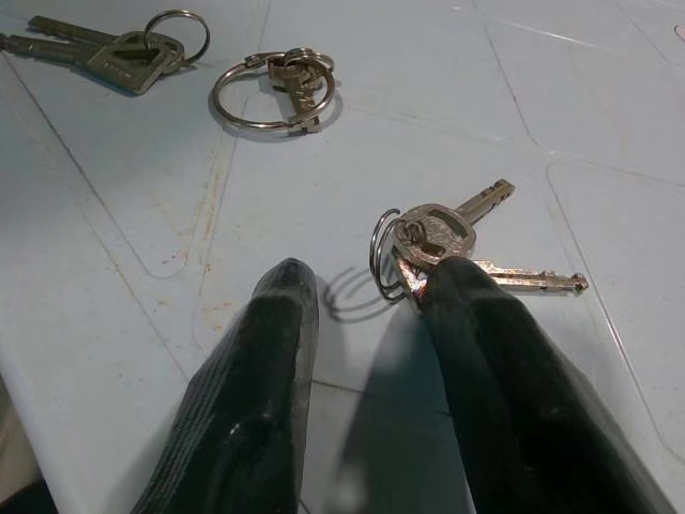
<question>From where the camera sits, does point (347, 448) lie nearer than point (32, 120)? (Y/N)</question>
<answer>Y.</answer>
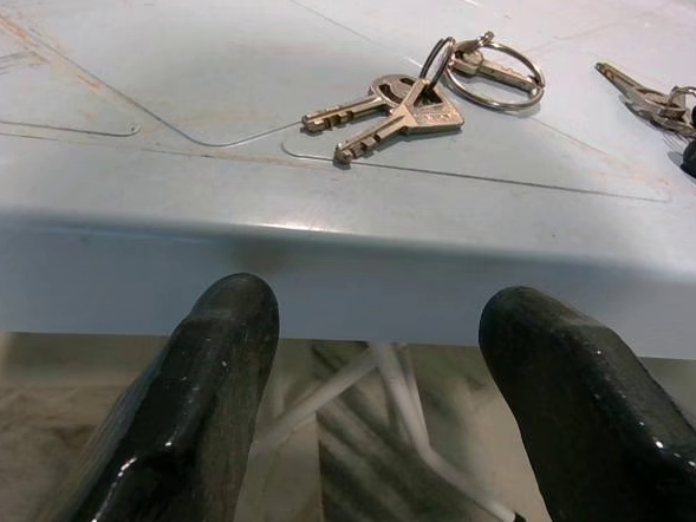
<question>From where the camera sits, does point (365, 34) lie nearer than point (246, 289)? (Y/N)</question>
<answer>N.</answer>
